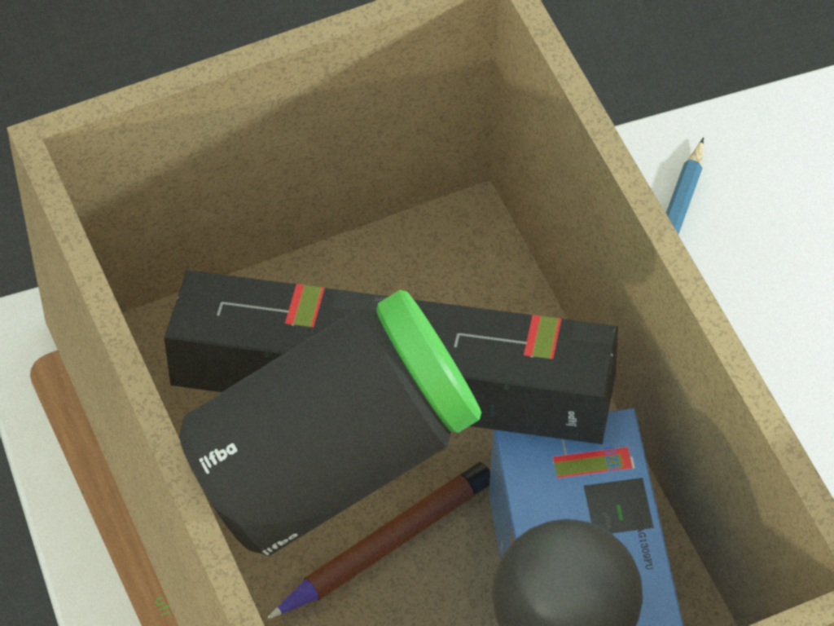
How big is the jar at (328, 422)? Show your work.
Actual size ≈ 12.1 cm
Opposite edges: (207, 497), (446, 350)
Size in the image = √((446 - 207)² + (497 - 350)²) = 281 px
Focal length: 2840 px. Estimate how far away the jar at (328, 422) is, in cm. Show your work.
Depth = focal length × actual size / size in the image = 2840 × 12.1 / 281 = 122.3 cm
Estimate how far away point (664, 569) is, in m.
1.309
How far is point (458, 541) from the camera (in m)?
1.399
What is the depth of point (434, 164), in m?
1.480
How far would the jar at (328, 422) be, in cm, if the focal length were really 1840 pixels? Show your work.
Depth = focal length × actual size / size in the image = 1840 × 12.1 / 281 = 79.2 cm
